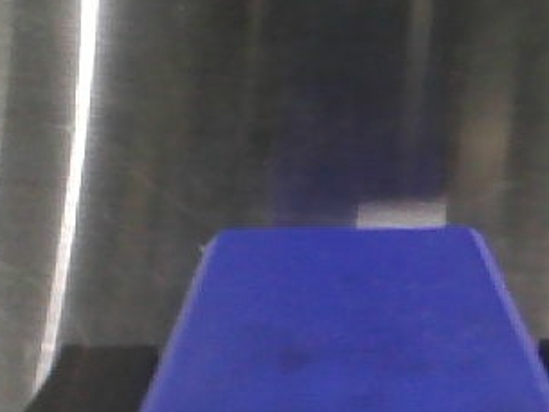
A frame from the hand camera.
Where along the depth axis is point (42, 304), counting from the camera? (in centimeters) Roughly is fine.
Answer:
20 cm
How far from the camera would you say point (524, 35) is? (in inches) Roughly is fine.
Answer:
7 in
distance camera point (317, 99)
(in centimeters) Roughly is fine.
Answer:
19 cm
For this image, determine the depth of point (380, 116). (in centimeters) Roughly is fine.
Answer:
19 cm
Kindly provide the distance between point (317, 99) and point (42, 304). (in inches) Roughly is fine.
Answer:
3 in
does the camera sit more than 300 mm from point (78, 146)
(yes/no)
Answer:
no
